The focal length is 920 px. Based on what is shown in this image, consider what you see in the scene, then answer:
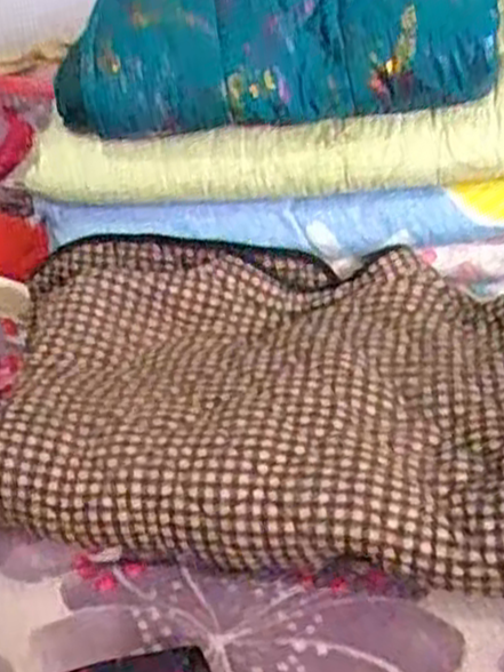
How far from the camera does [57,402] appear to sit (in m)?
0.64

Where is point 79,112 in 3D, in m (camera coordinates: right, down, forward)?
(-0.141, -0.182, 0.746)

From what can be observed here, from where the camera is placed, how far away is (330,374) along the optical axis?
0.63 m

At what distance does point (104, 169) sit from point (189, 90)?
0.10 meters

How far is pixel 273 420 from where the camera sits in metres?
0.59

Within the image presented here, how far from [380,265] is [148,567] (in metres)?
0.30

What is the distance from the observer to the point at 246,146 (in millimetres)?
727

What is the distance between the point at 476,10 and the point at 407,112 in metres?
0.09

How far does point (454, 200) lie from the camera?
2.419 ft

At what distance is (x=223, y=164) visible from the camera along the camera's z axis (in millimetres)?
733

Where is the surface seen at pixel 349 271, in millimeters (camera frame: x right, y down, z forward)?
(82, -54, 772)

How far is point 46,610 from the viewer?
1.982ft

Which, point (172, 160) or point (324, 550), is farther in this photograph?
point (172, 160)

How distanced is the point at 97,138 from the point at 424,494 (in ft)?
1.29

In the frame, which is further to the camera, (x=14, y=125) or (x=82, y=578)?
(x=14, y=125)

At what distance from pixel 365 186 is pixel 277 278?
103 millimetres

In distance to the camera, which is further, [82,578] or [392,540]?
[82,578]

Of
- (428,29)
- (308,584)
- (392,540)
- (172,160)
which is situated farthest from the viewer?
(172,160)

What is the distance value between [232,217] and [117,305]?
122 millimetres

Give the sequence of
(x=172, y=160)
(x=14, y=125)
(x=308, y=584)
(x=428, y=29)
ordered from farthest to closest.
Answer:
1. (x=14, y=125)
2. (x=172, y=160)
3. (x=428, y=29)
4. (x=308, y=584)

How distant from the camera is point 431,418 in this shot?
59.9 centimetres

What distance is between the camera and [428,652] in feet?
1.77

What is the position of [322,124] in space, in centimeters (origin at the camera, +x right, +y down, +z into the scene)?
(5.6, -16.6, 71.9)
